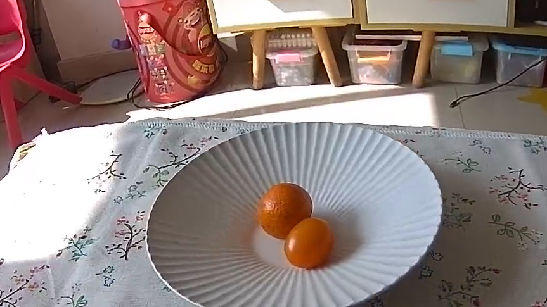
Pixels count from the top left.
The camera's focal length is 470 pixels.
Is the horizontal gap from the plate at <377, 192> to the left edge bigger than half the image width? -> yes
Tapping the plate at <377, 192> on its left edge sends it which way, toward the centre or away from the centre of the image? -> away from the centre
